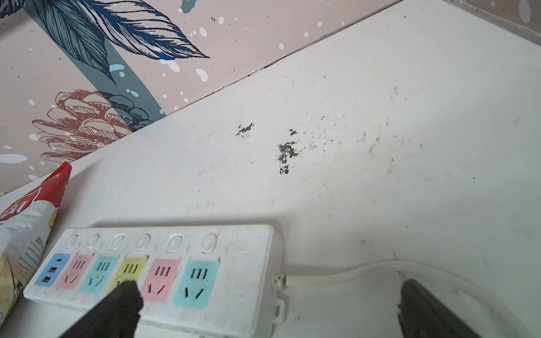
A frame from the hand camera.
**Question:** Quick one: depth of the spot at pixel 497,202?
[1] 8.9 cm
[2] 19.9 cm
[3] 13.3 cm
[4] 5.9 cm
**Answer:** [2] 19.9 cm

**Question:** Can you tell me which is farther away, the spot at pixel 405,238 or the spot at pixel 324,107?
[1] the spot at pixel 405,238
[2] the spot at pixel 324,107
**Answer:** [2] the spot at pixel 324,107

**Question:** Estimate the distance from the camera to the spot at pixel 47,325.
[1] 30.8 cm
[2] 48.3 cm
**Answer:** [1] 30.8 cm

**Question:** Length of the straight line joining the spot at pixel 324,107 and the spot at pixel 484,146?
[1] 16.9 cm
[2] 30.0 cm
**Answer:** [1] 16.9 cm

**Question:** how far away is the spot at pixel 213,16 from the camera in this shot
[1] 15.0 cm
[2] 25.8 cm
[3] 8.7 cm
[4] 44.3 cm
**Answer:** [4] 44.3 cm

**Question:** Out of the spot at pixel 484,146 and the spot at pixel 492,295, which is closer in?
[1] the spot at pixel 484,146
[2] the spot at pixel 492,295
**Answer:** [2] the spot at pixel 492,295

**Question:** distance between the spot at pixel 47,325 and the spot at pixel 405,238?
[1] 88.8 cm
[2] 58.3 cm
[3] 135.3 cm
[4] 38.3 cm
**Answer:** [4] 38.3 cm

